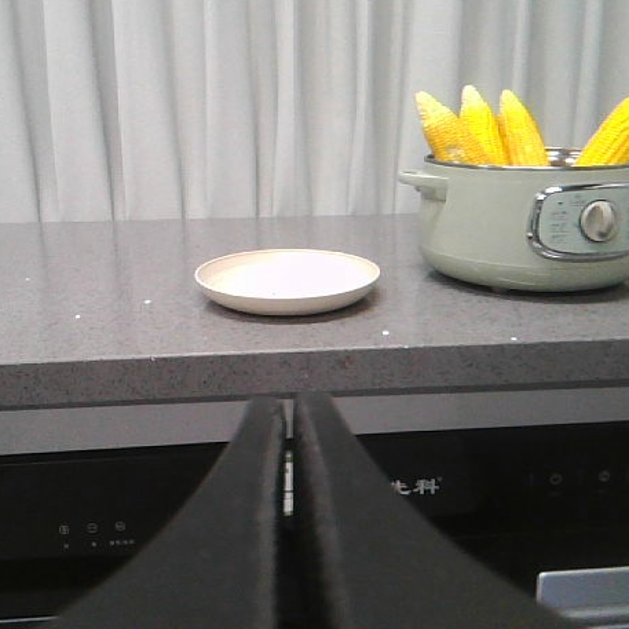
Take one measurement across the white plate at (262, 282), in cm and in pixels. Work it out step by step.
Real size ≈ 18.6 cm
Opposite edges: (198, 282), (373, 282)
Size in the image = 373 − 198 = 175 px
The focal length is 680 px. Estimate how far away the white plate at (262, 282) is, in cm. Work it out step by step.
Depth = focal length × real size ÷ size in the image = 680 × 18.6 ÷ 175 = 72.3 cm
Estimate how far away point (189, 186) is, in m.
1.186
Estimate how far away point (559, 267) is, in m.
0.673
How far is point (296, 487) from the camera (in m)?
0.106
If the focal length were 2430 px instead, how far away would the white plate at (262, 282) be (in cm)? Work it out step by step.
Depth = focal length × real size ÷ size in the image = 2430 × 18.6 ÷ 175 = 258.3 cm
